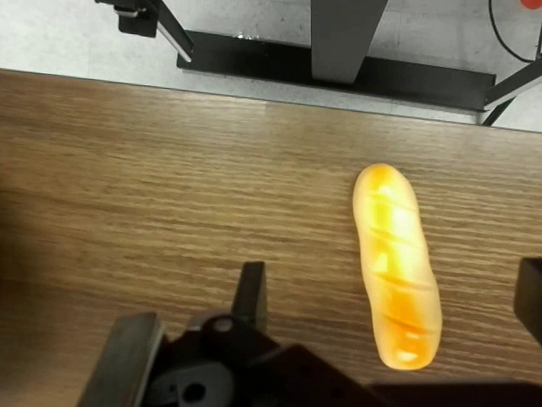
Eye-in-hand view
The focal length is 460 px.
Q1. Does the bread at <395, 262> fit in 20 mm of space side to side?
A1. no

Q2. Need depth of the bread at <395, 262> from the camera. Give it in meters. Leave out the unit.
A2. 0.233

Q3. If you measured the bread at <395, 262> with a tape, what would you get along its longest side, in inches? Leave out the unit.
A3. 4.3

